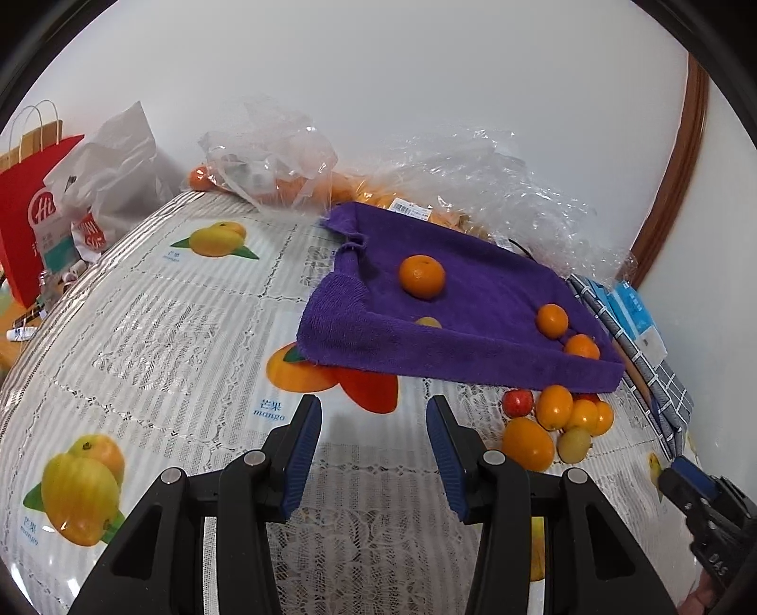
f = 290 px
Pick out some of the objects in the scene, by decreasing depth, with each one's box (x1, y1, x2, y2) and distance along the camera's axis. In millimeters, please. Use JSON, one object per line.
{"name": "clear plastic bag", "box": [334, 129, 633, 285], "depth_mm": 424}
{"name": "orange fruit", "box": [188, 165, 217, 192], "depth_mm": 306}
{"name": "orange fruit", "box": [536, 304, 569, 340], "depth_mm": 278}
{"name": "purple towel", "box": [297, 203, 624, 393], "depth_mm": 257}
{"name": "orange fruit", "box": [563, 334, 600, 360], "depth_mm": 246}
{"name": "orange fruit", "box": [398, 255, 446, 300], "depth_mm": 245}
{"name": "clear plastic bag", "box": [199, 97, 337, 217], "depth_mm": 240}
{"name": "orange fruit", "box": [590, 401, 614, 437], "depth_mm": 187}
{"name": "red fruit", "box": [502, 389, 534, 418], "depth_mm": 184}
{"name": "orange fruit", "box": [535, 385, 574, 431], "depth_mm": 182}
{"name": "orange fruit", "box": [563, 399, 599, 434], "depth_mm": 180}
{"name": "orange fruit", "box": [266, 343, 338, 393], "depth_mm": 167}
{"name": "orange fruit", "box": [502, 417, 555, 472], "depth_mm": 149}

